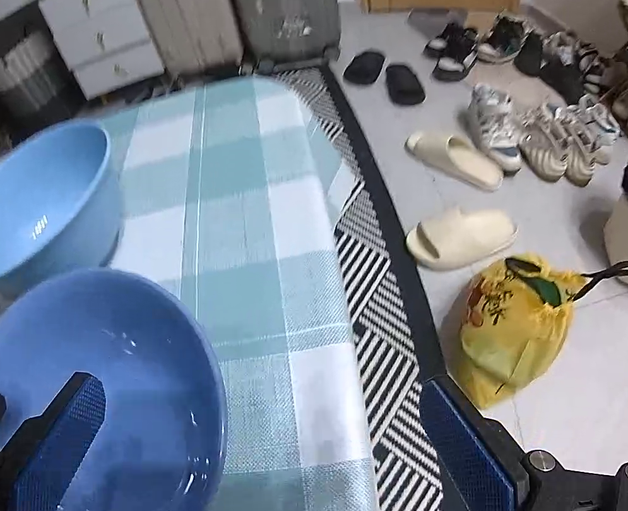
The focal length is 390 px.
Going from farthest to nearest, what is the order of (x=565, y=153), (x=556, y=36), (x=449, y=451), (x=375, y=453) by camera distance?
(x=556, y=36) → (x=565, y=153) → (x=375, y=453) → (x=449, y=451)

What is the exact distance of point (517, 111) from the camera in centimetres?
93.4

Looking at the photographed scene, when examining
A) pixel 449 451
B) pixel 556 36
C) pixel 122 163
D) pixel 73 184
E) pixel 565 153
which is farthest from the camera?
pixel 556 36

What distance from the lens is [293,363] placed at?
0.24 meters

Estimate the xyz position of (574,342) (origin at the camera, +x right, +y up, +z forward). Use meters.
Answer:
(0.544, -0.166, 0.653)

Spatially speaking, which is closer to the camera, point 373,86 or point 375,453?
point 375,453

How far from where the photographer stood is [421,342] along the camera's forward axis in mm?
698

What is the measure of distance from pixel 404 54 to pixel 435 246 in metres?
0.95

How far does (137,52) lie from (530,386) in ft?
4.99

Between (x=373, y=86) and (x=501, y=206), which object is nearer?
(x=501, y=206)

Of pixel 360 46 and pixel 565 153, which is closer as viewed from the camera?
pixel 565 153

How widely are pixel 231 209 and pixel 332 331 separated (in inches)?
5.44

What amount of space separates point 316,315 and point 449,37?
1374 millimetres

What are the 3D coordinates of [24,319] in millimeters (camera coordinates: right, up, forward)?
(-167, -36, 177)

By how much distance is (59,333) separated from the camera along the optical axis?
191 mm

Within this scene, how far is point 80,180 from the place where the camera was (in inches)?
12.18

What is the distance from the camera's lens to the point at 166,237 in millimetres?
308

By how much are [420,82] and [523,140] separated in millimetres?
403

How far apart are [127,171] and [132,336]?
0.780ft

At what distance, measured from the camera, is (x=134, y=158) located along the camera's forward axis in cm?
38.0

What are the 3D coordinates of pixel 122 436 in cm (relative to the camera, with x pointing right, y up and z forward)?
(-11.0, -10.7, 19.1)

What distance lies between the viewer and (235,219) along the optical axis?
0.31m

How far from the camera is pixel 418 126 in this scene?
41.73 inches
